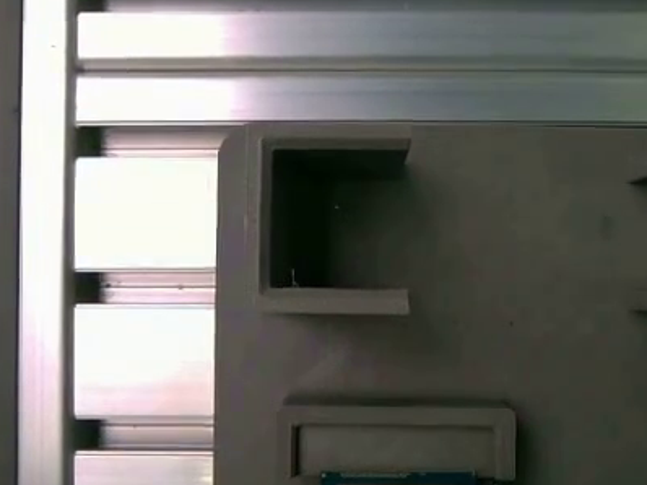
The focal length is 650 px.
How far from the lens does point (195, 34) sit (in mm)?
181

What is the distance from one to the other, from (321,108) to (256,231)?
6.0 cm

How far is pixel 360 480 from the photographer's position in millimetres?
150

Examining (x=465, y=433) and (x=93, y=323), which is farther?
(x=93, y=323)

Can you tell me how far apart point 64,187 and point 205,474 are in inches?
3.43

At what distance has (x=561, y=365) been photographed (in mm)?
163

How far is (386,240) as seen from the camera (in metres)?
0.17

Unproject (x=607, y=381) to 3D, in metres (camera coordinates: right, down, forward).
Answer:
(0.074, 0.036, 0.162)

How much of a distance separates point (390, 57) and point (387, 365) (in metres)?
0.08

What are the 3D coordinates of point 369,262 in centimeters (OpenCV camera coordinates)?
(1.2, 0.5, 16.8)

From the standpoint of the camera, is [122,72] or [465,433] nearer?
[465,433]

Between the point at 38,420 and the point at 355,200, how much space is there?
105mm

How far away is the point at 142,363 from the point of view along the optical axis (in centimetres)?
17.7

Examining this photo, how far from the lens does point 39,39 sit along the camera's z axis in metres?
0.18

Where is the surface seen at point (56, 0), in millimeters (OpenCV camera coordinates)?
(-74, -66, 183)

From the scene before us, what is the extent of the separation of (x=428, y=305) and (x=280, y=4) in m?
0.09

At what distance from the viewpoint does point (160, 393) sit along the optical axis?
17.6 cm

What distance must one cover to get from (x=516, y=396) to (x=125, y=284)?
110 mm

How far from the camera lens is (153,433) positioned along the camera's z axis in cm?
17.7

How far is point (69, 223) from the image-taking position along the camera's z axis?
0.18 m
